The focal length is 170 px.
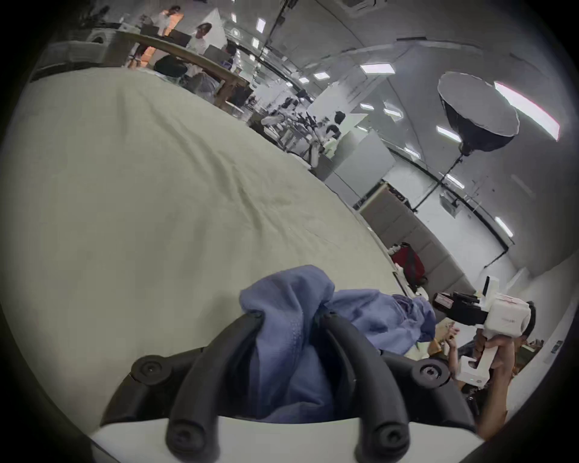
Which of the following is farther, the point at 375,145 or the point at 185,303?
the point at 375,145

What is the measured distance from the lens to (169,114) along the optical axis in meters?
0.262

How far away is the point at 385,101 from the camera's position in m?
5.217

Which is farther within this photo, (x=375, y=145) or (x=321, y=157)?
(x=321, y=157)

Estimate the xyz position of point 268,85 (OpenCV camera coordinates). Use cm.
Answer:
(-95.4, -638.3, 568.1)

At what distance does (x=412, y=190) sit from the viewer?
585.5 centimetres

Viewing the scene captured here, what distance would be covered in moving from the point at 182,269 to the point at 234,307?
0.160 ft

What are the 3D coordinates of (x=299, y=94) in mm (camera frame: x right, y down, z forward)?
(194, -2898, 2875)

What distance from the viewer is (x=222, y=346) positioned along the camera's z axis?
0.061 m

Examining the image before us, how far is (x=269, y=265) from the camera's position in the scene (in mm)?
180

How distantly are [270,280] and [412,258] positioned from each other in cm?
113.9

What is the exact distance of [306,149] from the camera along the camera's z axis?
12.089ft

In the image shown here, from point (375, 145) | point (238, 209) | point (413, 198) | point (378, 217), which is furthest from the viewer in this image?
point (413, 198)

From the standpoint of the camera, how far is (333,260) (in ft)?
1.021

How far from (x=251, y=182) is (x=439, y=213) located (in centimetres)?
782.8

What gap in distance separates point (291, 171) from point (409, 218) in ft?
3.314

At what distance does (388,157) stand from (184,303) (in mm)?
3982

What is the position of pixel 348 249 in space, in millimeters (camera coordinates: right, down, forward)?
(156, 47, 440)

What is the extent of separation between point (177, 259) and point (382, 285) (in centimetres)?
50.6

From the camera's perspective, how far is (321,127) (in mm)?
2600

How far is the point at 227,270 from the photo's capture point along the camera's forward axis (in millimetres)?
139

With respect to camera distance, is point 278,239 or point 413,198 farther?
point 413,198

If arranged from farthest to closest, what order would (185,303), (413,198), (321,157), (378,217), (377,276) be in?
1. (413,198)
2. (321,157)
3. (378,217)
4. (377,276)
5. (185,303)
